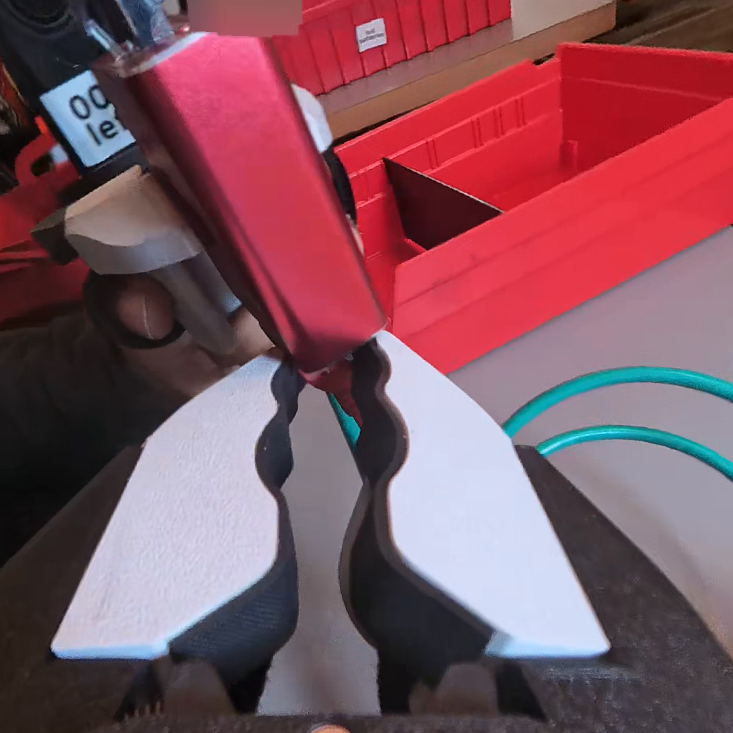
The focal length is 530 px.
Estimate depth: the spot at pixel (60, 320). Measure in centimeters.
Looking through the camera, the spot at pixel (60, 320) is about 31.6 cm away.
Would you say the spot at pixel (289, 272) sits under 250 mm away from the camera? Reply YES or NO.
YES.
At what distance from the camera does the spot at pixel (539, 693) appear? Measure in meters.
In camera coordinates, the spot at pixel (539, 693) has a depth of 0.058 m.
